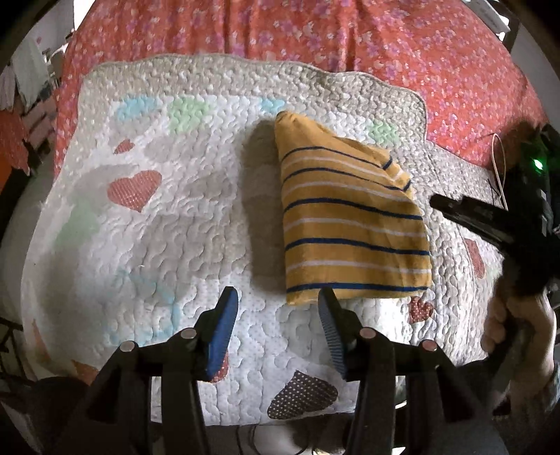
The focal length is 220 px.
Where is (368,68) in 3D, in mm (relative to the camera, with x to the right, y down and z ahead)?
(192, -355, 323)

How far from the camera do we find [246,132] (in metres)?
0.347

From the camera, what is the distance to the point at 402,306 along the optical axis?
0.257 m

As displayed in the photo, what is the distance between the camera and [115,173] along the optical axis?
0.273m

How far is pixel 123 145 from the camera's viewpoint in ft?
1.001

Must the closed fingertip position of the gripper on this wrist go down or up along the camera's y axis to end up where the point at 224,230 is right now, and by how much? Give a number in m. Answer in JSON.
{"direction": "up", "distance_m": 0.042}

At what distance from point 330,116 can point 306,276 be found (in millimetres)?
369

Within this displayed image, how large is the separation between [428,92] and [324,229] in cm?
51.0

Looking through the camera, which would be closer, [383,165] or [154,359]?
[154,359]

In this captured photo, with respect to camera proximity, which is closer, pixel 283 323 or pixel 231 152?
pixel 283 323

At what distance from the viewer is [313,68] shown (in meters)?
0.327

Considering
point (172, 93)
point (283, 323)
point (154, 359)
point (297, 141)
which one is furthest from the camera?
point (172, 93)

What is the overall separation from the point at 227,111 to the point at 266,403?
0.458 meters

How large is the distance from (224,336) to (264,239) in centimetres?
15.8

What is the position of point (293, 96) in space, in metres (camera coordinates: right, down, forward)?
(0.031, -0.283, 0.371)

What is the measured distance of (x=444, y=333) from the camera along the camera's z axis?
23.0cm

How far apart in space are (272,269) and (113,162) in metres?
0.336

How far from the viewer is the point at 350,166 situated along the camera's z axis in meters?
0.233

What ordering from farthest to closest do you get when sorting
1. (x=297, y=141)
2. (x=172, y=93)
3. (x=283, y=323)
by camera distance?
(x=172, y=93) > (x=297, y=141) > (x=283, y=323)

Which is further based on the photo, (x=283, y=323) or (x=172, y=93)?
(x=172, y=93)

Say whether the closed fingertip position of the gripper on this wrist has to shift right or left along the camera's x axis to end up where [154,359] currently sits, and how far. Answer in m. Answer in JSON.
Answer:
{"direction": "left", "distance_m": 0.047}

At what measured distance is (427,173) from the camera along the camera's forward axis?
370mm

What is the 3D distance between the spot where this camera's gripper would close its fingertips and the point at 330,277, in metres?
0.062

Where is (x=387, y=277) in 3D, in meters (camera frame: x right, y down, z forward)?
(0.108, 0.040, 0.191)

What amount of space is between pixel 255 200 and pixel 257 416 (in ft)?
0.845

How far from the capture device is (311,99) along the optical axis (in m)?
0.377

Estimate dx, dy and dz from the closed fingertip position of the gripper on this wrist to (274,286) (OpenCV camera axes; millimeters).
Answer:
(-4, 15, 80)
